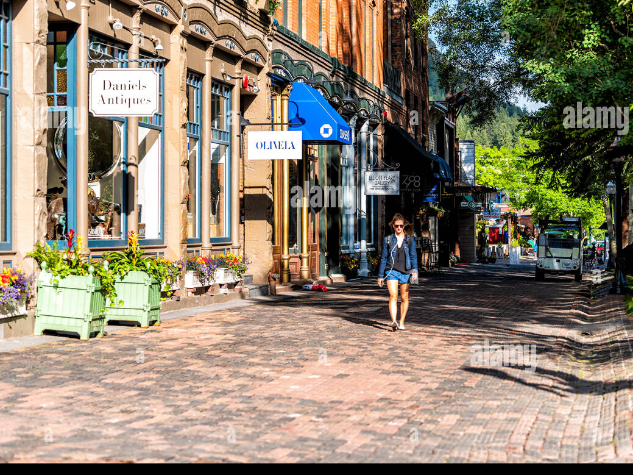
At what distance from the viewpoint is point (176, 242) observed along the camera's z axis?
17.3 metres

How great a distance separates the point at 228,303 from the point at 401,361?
336 inches

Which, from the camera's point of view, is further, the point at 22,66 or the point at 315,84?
the point at 315,84

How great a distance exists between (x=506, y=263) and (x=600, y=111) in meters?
43.4

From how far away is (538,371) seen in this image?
34.4ft

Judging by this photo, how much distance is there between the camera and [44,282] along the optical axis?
12.2 meters

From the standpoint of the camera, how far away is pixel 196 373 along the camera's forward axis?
9655 millimetres

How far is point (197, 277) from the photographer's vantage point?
1800 cm

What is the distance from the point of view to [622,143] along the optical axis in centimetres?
1866

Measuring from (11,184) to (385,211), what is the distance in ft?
82.0

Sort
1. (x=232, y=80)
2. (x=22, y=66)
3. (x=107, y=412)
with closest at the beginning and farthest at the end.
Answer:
1. (x=107, y=412)
2. (x=22, y=66)
3. (x=232, y=80)

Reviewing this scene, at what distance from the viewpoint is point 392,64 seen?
126 ft

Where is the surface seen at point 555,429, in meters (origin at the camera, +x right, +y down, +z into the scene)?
(1.96, 1.57, 7.39)

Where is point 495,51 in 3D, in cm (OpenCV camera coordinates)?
(680, -706, 3420)

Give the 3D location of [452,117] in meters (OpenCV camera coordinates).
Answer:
(8.82, -7.76, 58.56)

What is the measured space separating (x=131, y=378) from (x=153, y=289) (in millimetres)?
4838

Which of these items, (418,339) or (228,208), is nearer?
(418,339)

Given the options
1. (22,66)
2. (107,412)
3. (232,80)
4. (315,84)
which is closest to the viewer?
(107,412)

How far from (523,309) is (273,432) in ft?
44.4

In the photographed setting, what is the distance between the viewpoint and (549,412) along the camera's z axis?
811 centimetres

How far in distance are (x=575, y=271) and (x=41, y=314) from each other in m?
28.7

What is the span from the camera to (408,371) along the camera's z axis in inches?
402

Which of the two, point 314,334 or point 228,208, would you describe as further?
point 228,208
